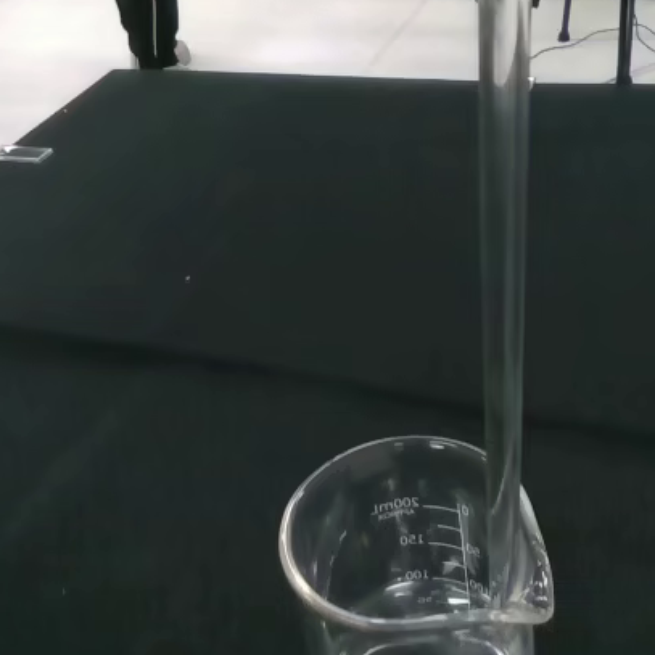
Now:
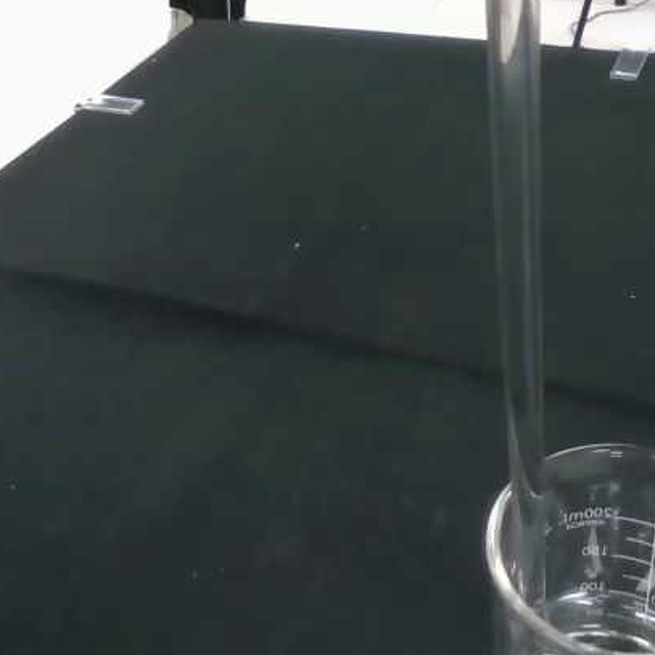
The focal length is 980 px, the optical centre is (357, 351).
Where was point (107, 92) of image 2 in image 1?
[18, 143]
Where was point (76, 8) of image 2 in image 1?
[33, 68]
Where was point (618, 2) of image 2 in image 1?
[562, 38]
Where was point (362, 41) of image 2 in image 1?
[267, 83]
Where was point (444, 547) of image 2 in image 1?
hidden
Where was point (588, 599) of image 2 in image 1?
[408, 587]
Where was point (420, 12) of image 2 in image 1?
[370, 56]
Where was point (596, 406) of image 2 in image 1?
[458, 414]
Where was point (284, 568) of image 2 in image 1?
[150, 584]
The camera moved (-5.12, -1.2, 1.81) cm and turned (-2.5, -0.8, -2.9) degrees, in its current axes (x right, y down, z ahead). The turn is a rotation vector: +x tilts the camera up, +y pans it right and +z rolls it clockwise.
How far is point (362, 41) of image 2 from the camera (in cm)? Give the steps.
Same point in image 1: (267, 83)
Lens distortion: small
Corrected for the turn = (267, 83) rotated by (2.5, 0.8, 2.9) degrees = (295, 33)
Shift in x = 295 − 362 = -67 px
Pixels from centre = 295 − 357 = -62 px
Depth = (focal length × move right − pixels from centre × move ahead) ÷ shift = (980 × (-5.12) − (-62) × 1.81) ÷ (-67) = (-5017.6 − (-112.22)) ÷ (-67) = -4905.38 ÷ (-67) = 73.2 cm
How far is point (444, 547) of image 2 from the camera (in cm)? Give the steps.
Same point in image 1: hidden, so can't triangulate
Depth ≈ 36.8 cm
